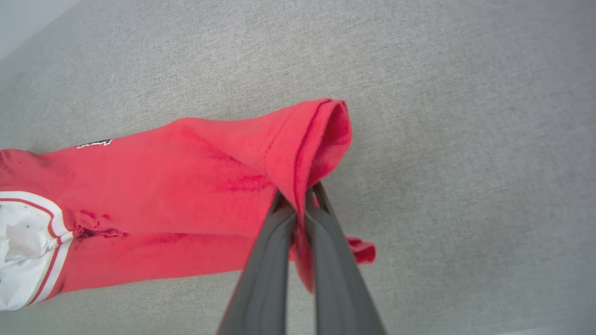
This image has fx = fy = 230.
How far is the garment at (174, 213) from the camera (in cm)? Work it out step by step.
Real size ≈ 14.7 cm
Edges: (169, 124), (179, 276)
Apparent size = √((179 − 169)² + (276 − 124)²) = 152 px
Distance from the camera = focal length × real size ÷ apparent size = 230 × 14.7 ÷ 152 = 22.2 cm
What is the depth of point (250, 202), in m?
0.189
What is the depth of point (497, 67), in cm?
16.1
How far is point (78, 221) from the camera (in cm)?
24.1
